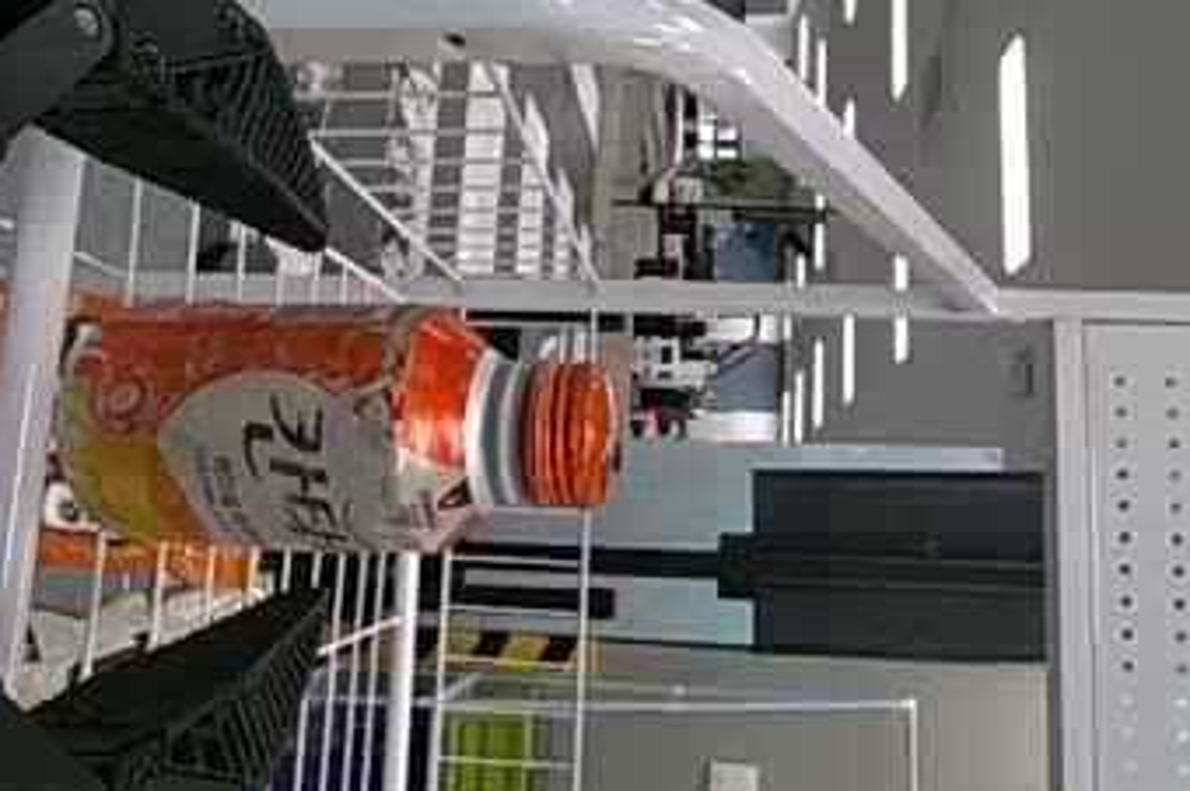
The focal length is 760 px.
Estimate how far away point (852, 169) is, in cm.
24.0
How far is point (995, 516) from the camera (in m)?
1.32
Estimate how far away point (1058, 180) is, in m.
3.63
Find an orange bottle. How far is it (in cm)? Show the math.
Location: (295, 428)
Endpoints: (335, 546), (339, 308)
Apparent size = √((339 - 335)² + (546 - 308)²) = 238 px
True size ≈ 5.8 cm
Depth = focal length · true size / apparent size = 760 · 5.8 / 238 = 18.5 cm
